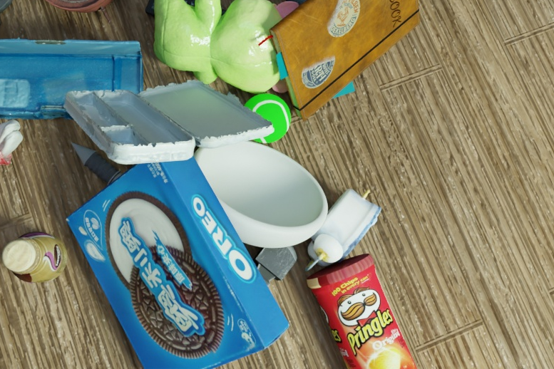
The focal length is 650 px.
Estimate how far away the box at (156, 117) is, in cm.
74.0
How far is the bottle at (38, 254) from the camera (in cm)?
75.0
